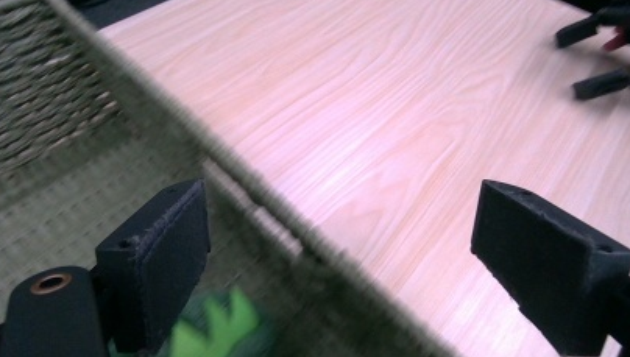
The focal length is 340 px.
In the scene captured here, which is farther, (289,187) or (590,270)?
(289,187)

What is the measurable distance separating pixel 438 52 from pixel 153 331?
0.419 metres

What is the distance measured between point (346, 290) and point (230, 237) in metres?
0.138

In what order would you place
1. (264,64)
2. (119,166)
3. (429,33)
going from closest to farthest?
(119,166)
(264,64)
(429,33)

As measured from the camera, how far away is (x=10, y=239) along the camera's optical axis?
23.9 centimetres

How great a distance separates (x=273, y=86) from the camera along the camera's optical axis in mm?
347

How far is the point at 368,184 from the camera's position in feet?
0.953

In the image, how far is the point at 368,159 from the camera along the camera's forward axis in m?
0.305

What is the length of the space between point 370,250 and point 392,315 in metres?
0.139

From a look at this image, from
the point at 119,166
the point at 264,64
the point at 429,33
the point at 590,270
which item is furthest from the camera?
the point at 429,33

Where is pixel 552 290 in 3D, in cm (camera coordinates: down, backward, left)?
(2.3, -7.1, -5.0)

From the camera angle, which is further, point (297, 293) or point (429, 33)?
point (429, 33)

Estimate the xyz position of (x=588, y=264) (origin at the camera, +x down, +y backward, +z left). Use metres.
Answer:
(0.016, -0.063, -0.051)

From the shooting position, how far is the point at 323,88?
1.151ft

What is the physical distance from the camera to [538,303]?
7.4cm

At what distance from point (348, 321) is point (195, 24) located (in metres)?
0.373

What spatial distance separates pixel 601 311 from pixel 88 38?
0.260m

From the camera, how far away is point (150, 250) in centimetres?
6.6

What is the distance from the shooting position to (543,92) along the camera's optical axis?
14.78 inches

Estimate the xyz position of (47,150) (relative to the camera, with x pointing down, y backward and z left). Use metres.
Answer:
(-0.023, -0.274, 0.220)

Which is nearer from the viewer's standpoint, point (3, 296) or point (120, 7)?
point (3, 296)

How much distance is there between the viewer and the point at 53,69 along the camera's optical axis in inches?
9.48

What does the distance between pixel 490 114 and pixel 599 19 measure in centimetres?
19.3
